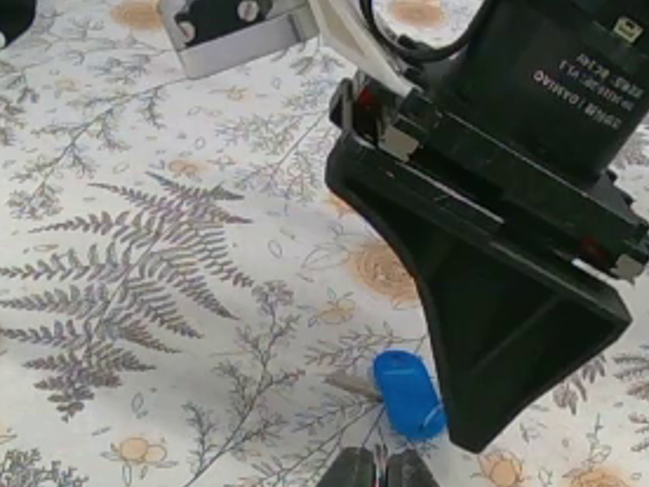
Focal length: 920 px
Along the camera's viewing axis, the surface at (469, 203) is 253mm out.
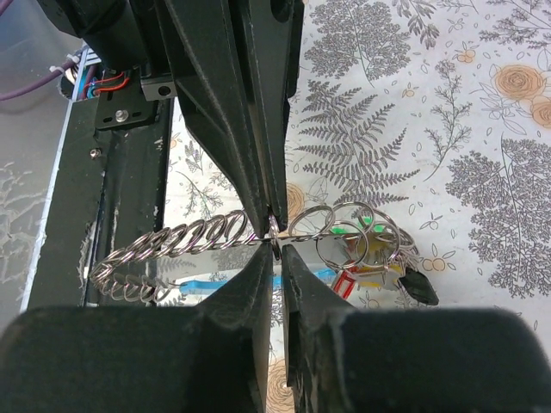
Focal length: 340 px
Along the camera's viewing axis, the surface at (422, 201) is 273mm out.
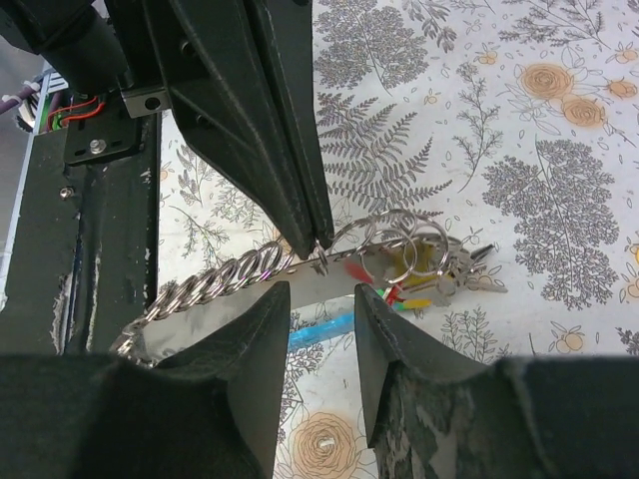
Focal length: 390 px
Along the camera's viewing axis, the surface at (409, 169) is 301mm out.
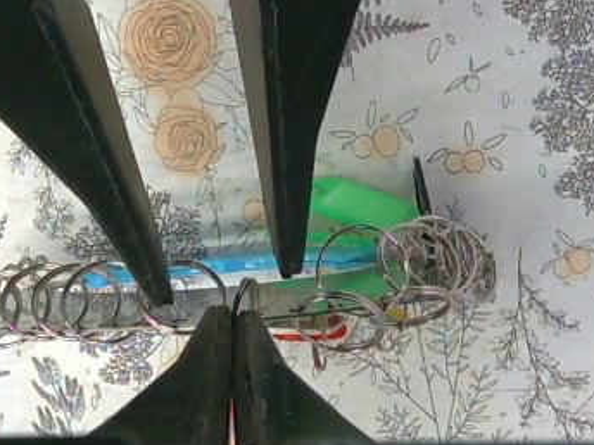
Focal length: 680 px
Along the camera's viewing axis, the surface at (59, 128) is 109mm out.
